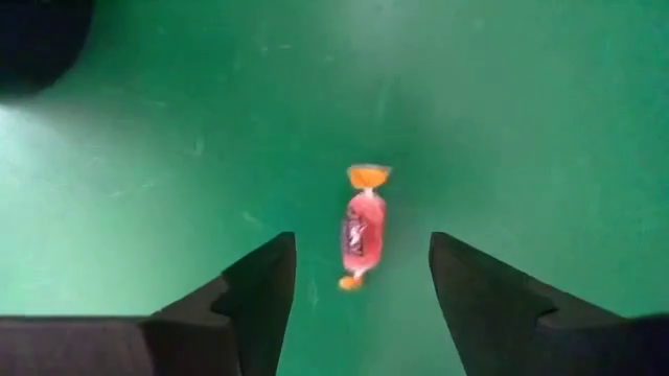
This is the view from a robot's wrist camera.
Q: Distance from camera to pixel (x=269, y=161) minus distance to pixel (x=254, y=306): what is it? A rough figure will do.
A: 81 mm
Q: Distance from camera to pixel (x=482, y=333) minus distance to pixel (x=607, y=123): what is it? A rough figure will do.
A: -57 mm
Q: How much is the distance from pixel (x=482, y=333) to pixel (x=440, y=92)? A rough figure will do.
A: 94 mm
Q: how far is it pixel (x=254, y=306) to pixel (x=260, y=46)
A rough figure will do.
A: 108 mm
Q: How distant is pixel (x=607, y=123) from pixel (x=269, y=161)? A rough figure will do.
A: 139 mm
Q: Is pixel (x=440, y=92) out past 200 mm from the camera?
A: no
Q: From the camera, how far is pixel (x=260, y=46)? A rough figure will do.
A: 136 mm
